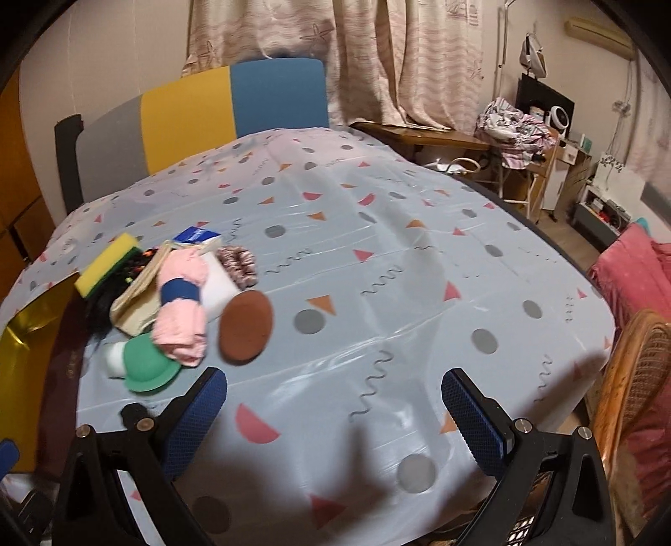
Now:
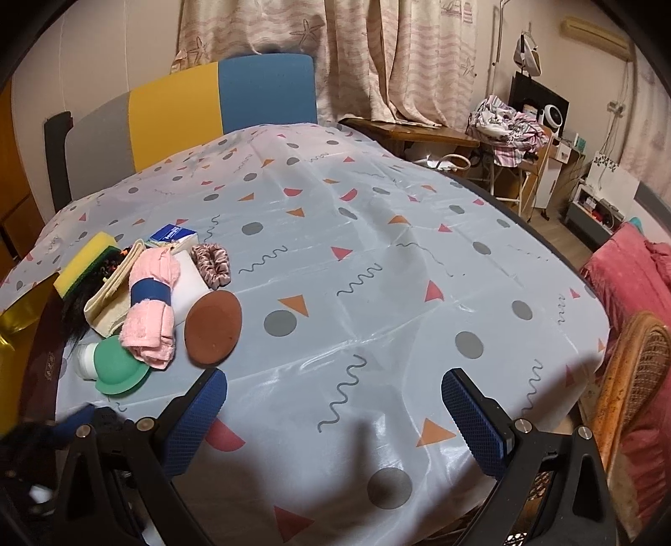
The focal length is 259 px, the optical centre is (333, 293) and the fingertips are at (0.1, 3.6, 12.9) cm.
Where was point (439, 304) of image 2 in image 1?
[456, 303]
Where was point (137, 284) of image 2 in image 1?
[167, 284]
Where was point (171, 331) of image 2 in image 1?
[204, 329]
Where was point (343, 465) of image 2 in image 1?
[372, 453]
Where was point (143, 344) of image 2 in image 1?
[178, 342]
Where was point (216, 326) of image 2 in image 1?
[250, 324]
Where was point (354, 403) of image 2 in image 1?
[382, 395]
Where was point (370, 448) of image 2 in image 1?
[398, 436]
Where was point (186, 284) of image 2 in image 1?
[215, 285]
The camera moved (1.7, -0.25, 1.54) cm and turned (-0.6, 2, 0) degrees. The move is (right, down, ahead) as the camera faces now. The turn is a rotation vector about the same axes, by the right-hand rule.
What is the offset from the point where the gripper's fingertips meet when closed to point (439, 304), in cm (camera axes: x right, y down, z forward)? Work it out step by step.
Match in image 1: (456, 303)
Lens distortion: small
Without the rotation = (456, 303) rotated by (0.6, -2, 0) degrees = (445, 300)
Disparity in x = 445 − 439 = 6 px, too small to triangulate
Depth ≈ 24.5 cm
Right of the camera ≈ 10.6 cm
Down from the camera ≈ 1.1 cm
From the fingertips = (right, down, depth) − fingertips = (10.6, 1.1, 24.5) − (0.1, 3.6, 12.9) = (10.5, -2.5, 11.6) cm
Between the fingers? no
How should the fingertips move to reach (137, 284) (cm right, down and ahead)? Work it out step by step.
Match in image 1: (167, 284)
Lens distortion: too large to triangulate
Depth ≈ 19.3 cm
Right of the camera ≈ -18.6 cm
Down from the camera ≈ -0.8 cm
From the fingertips = (right, down, depth) − fingertips = (-18.6, -0.8, 19.3) − (0.1, 3.6, 12.9) = (-18.7, -4.4, 6.4) cm
Between the fingers? no
